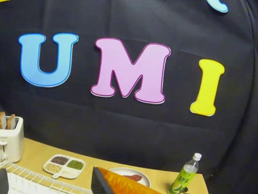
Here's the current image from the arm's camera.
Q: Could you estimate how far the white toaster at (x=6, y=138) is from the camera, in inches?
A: 19.1 inches
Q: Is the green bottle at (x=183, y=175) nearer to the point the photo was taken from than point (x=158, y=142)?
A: yes
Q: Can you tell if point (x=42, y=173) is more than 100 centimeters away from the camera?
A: no
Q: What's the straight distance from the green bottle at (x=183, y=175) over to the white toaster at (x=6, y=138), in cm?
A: 66.4 centimeters
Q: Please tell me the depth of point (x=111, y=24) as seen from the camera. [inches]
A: 30.2 inches
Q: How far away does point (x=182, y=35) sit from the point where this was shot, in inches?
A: 30.9 inches
